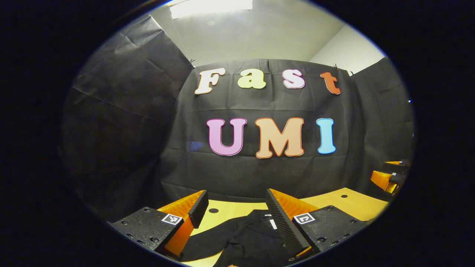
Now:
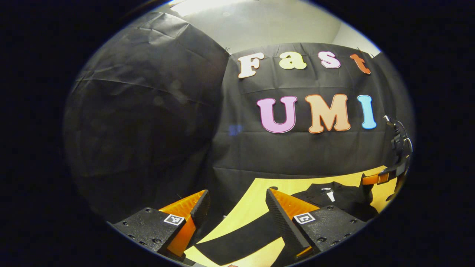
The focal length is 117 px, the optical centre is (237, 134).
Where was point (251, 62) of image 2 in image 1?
[211, 77]
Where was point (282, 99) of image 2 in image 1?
[231, 121]
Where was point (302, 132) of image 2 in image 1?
[250, 156]
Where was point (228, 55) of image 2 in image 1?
[191, 68]
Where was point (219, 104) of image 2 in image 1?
[171, 119]
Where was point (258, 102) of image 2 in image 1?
[208, 122]
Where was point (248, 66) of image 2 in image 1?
[206, 81]
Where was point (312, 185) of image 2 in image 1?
[254, 210]
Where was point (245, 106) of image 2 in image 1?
[196, 124]
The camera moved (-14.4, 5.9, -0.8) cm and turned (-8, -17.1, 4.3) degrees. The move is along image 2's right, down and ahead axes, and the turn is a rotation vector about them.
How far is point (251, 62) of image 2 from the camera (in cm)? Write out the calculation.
Same point in image 1: (211, 77)
Lens distortion: too large to triangulate
Depth by eye ≈ 91.0 cm
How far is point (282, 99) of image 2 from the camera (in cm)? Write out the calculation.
Same point in image 1: (231, 121)
Lens distortion: too large to triangulate
Depth by eye ≈ 79.9 cm
